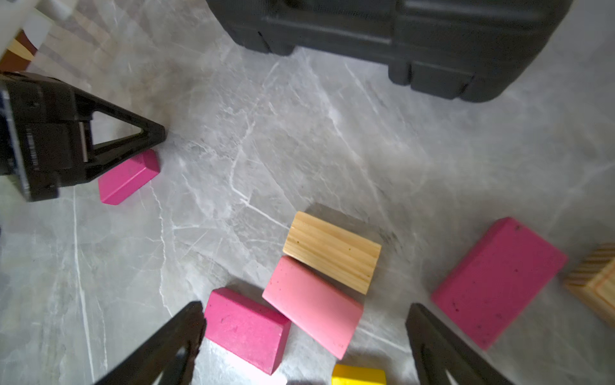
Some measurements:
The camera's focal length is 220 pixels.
**Question:** What size is the plain wood block @ (332, 251) along its longest edge? Use centimeters. Roughly is fine. Return JSON.
**Answer:** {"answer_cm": 6}

**Question:** What is the Euclidean distance between the plain wood block @ (332, 251) and the magenta block @ (246, 329)? Use centimeters. Roughly is fine. Return JSON.
**Answer:** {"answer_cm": 8}

**Question:** wondering how long the pink block @ (312, 306) is
Use centimeters. Roughly is fine. Return JSON.
**Answer:** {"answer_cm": 6}

